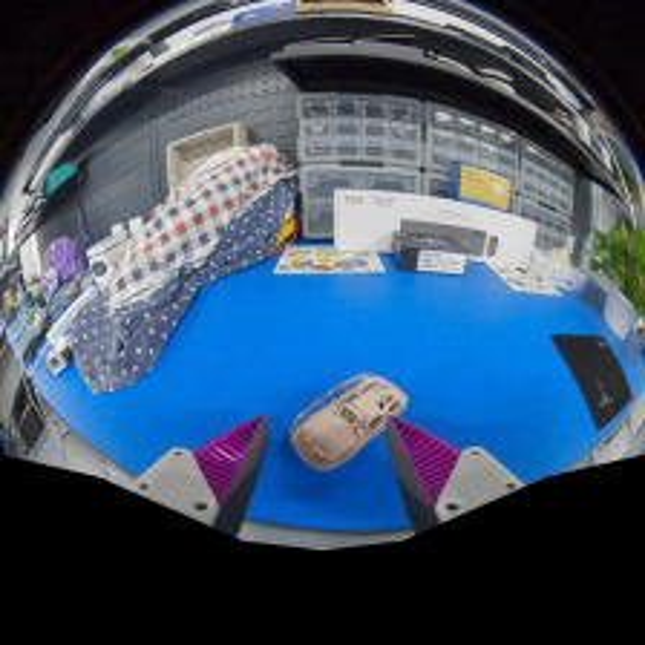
Given the surface at x=453, y=194 and the surface at x=476, y=352, return the one closer to the camera. Use a full sentence.
Comparing the surface at x=453, y=194 with the surface at x=476, y=352, the nearer to the camera is the surface at x=476, y=352.
Estimate the distance that separates the surface at x=191, y=165 and the surface at x=165, y=321. Use a full sentence.
A string stretched from the surface at x=191, y=165 to the surface at x=165, y=321 would measure 62.7 cm.
Ranking the surface at x=211, y=257 and the surface at x=191, y=165 by distance from the camera, which comes out farther? Use a full sentence.
Out of the surface at x=211, y=257 and the surface at x=191, y=165, the one further from the camera is the surface at x=191, y=165.
